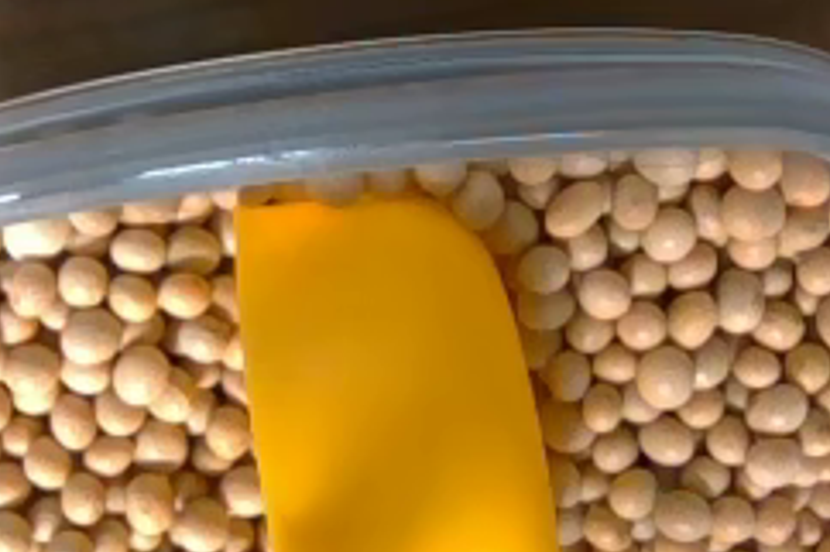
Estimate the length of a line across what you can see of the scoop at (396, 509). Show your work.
Real span ≈ 3.4 cm
Edges: (268, 527), (550, 488)
Span in the image = √((550 − 268)² + (527 − 488)²) = 285 px
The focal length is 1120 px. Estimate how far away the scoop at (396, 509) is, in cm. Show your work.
Distance = focal length × real span / span in the image = 1120 × 3.4 / 285 = 13.4 cm
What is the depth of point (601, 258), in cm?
13.9
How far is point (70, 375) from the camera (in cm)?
13.6
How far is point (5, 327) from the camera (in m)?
0.135
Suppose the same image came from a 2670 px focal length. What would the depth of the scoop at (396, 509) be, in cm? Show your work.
Distance = focal length × real span / span in the image = 2670 × 3.4 / 285 = 31.9 cm
